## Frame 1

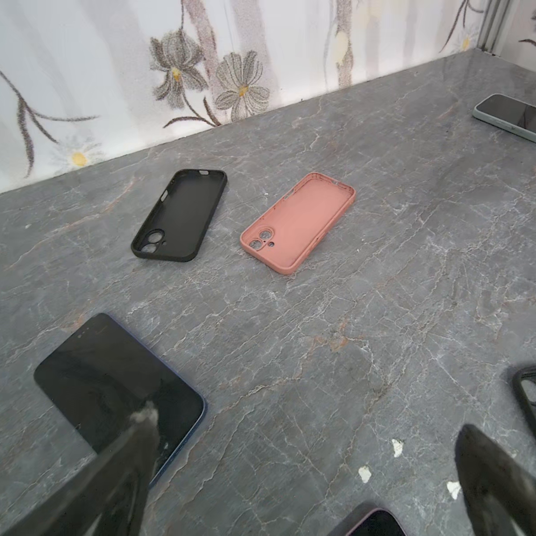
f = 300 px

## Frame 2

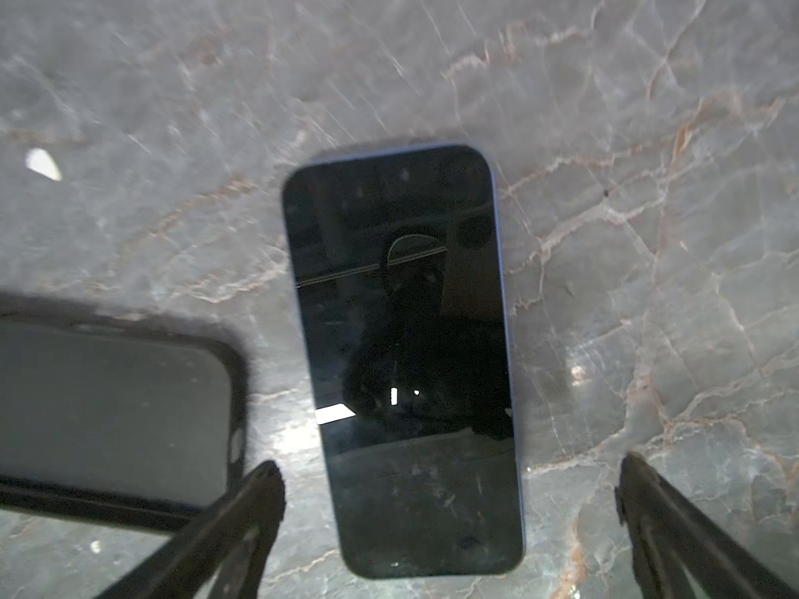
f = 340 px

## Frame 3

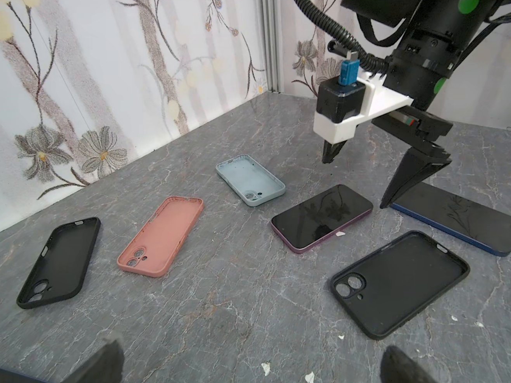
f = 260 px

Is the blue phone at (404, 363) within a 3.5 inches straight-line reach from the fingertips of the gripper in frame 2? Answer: yes
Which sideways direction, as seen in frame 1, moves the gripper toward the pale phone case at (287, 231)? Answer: left
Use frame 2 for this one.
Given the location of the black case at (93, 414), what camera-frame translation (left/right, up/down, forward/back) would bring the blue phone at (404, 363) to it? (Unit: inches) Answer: left: 4.9 inches, down: 0.9 inches, forward: 0.6 inches
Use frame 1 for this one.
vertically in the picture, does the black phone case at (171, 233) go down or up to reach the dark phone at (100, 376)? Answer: down
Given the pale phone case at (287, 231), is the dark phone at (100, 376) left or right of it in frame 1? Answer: left
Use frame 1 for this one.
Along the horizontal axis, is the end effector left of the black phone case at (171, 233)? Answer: no
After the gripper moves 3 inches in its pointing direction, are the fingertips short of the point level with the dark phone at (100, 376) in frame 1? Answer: yes
